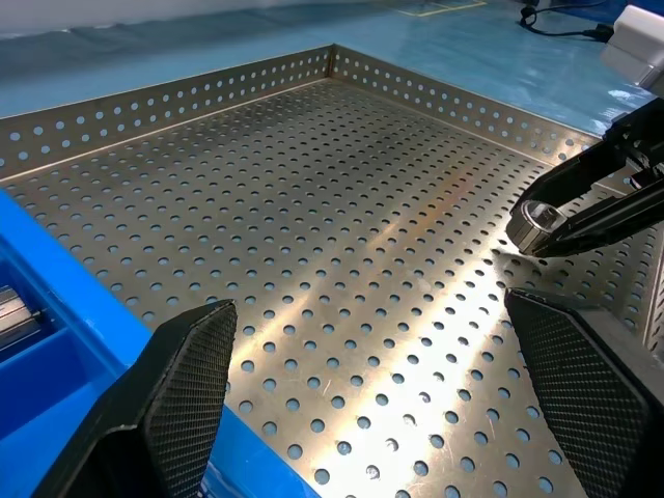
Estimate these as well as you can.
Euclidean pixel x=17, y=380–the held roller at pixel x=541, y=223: 27.8 centimeters.
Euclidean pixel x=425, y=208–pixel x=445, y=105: 18.7 centimeters.
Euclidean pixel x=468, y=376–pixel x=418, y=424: 4.1 centimeters.
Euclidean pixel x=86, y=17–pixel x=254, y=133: 37.0 centimeters.
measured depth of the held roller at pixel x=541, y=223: 25.6 centimeters.
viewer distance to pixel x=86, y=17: 53.5 centimeters.
